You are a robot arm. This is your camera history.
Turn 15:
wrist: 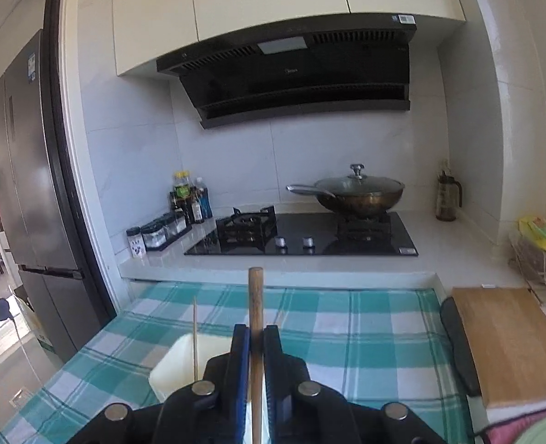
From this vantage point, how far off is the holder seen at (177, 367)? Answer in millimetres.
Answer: about 368 millimetres
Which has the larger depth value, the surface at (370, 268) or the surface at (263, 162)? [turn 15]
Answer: the surface at (263, 162)
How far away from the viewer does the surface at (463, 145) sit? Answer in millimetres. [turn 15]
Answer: about 844 millimetres
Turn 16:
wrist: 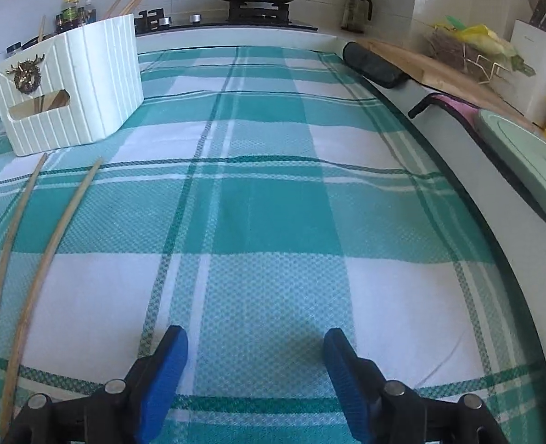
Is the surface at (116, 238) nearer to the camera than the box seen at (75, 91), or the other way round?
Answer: the surface at (116, 238)
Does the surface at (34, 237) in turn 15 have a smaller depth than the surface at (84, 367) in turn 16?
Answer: no
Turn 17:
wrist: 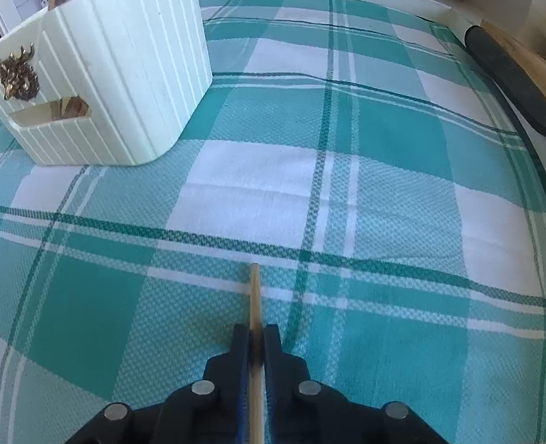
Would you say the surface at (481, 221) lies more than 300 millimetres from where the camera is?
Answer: no
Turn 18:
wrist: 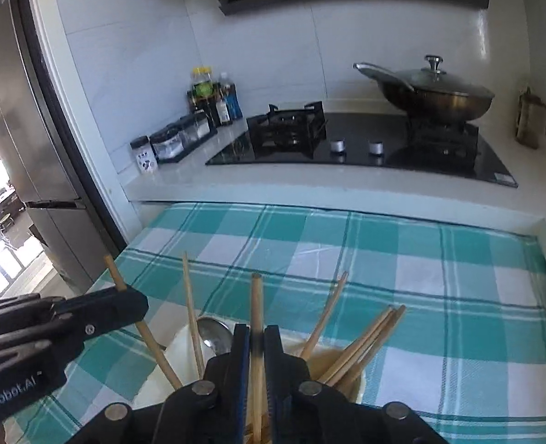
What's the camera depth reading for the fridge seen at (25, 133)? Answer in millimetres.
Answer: about 681 millimetres
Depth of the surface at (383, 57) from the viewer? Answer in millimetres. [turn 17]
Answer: about 262 millimetres
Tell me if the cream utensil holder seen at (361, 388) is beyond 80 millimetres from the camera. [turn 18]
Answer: yes
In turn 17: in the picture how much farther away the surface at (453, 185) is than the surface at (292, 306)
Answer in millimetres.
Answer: about 39 millimetres
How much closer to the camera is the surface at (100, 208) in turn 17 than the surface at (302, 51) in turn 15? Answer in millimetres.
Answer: 717 millimetres
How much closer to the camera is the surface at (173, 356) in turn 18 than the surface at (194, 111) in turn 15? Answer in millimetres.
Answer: 1046 millimetres
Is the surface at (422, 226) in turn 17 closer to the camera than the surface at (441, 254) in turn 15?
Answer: yes
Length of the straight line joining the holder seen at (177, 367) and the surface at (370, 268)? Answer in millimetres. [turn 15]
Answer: about 525 millimetres
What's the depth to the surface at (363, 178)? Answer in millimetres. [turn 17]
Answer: about 168 millimetres
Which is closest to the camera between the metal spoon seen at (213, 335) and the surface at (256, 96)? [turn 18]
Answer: the metal spoon seen at (213, 335)
